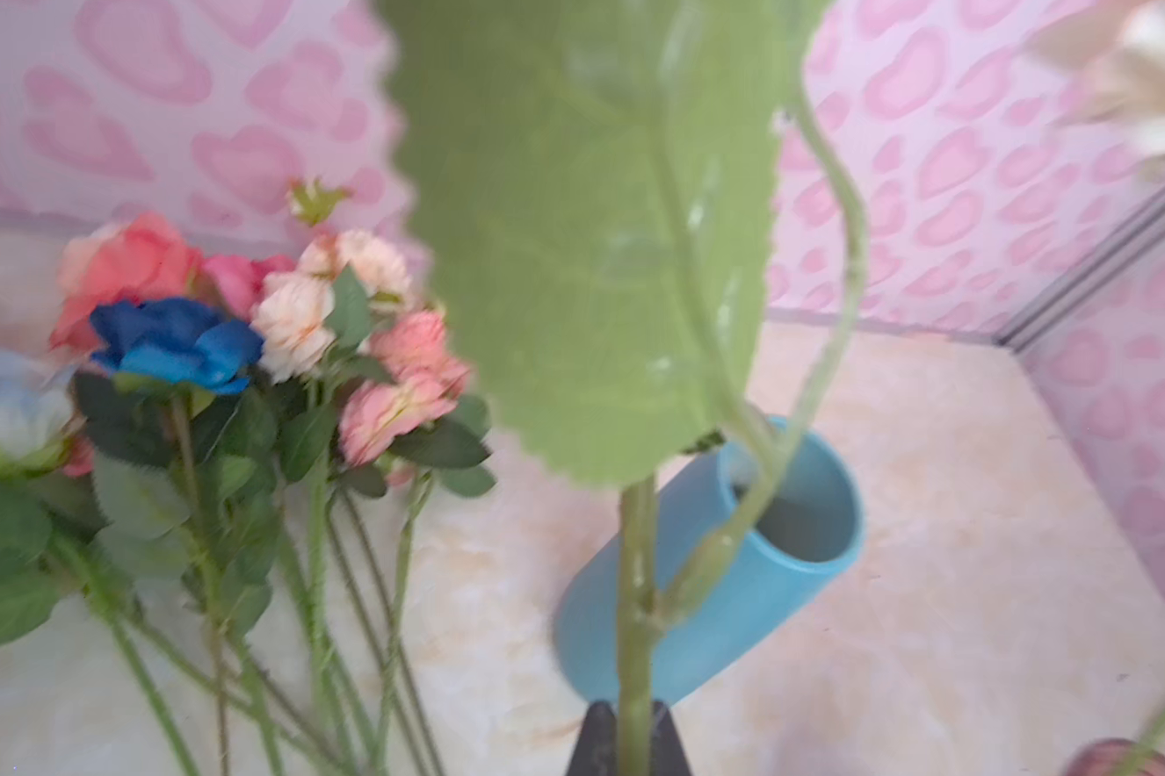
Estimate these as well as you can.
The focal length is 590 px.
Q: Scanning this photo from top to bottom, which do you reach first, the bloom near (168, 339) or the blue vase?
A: the bloom
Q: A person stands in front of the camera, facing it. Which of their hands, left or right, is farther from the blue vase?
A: right
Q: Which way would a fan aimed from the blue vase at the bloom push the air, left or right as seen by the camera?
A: left
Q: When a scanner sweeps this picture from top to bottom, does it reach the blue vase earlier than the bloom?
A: no
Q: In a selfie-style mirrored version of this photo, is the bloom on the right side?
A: yes
